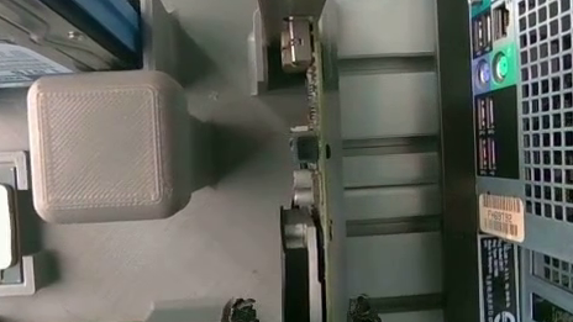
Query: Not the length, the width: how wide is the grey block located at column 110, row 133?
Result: Best guess: 3.0 cm.
